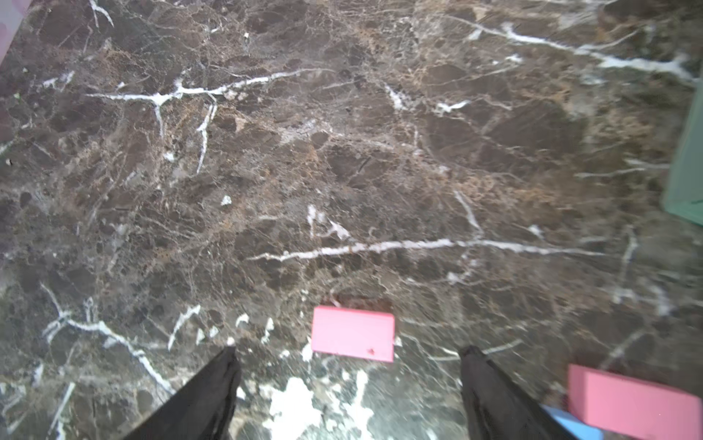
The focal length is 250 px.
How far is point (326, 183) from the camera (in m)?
0.222
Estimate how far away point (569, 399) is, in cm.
16.5
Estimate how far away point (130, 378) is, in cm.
21.3
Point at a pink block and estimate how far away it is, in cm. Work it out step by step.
Pixel: (353, 339)
Edges: (311, 328), (394, 338)
Span in the image = sqrt((394 - 311)^2 + (338 - 328)^2) = 84 px
Actual span: about 6.1 cm
Distance from the camera = focal length * actual span / span in the image = 250 * 6.1 / 84 = 18.2 cm
